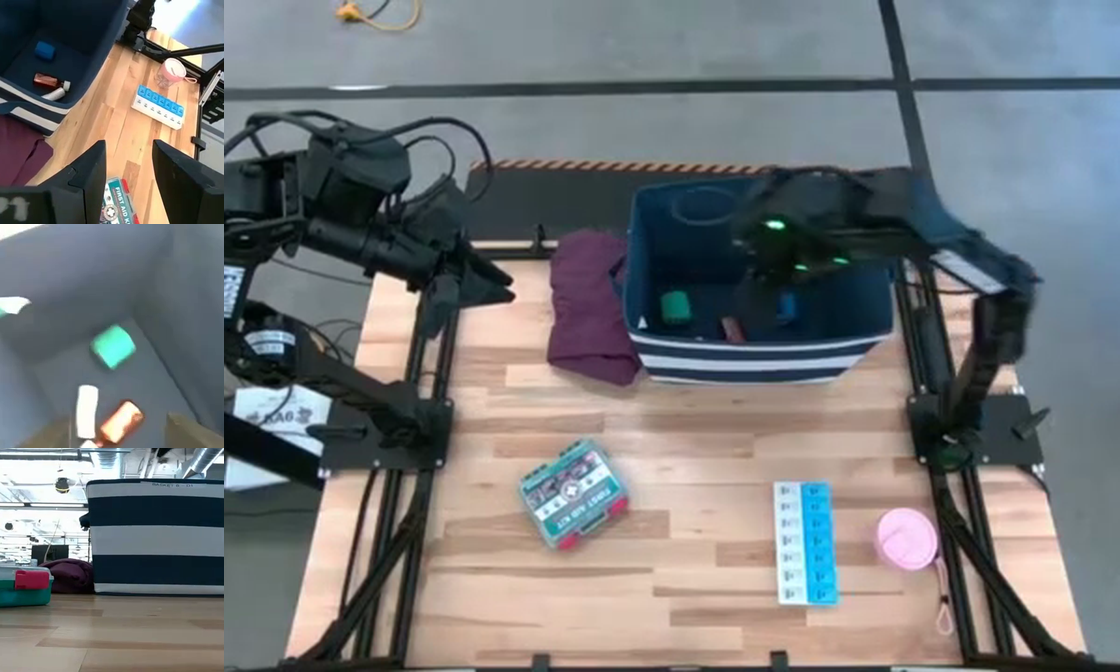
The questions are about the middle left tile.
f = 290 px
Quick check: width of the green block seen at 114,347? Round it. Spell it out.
six centimetres
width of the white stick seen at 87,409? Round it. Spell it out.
three centimetres
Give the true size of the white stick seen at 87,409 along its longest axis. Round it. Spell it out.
nine centimetres
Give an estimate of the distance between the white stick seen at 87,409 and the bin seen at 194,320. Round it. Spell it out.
twenty-one centimetres
